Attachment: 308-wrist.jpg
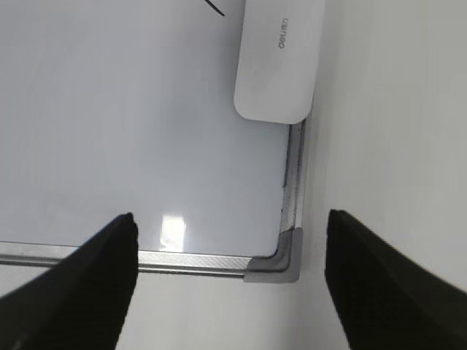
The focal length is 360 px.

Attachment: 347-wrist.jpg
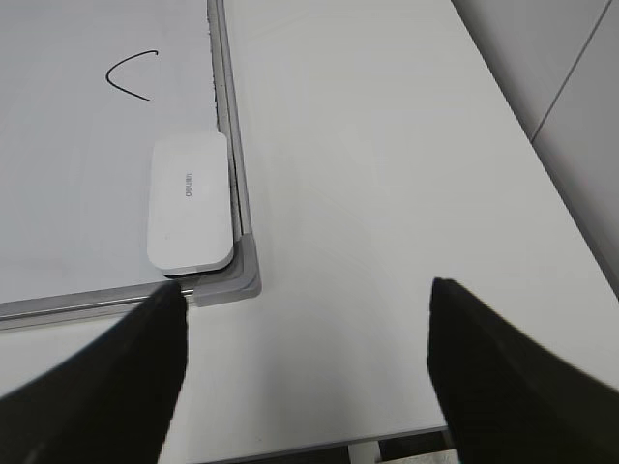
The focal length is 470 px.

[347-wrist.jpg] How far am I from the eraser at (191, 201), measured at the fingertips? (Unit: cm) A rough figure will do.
26 cm
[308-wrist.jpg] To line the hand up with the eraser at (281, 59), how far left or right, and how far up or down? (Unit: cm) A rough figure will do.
right 4 cm, up 3 cm
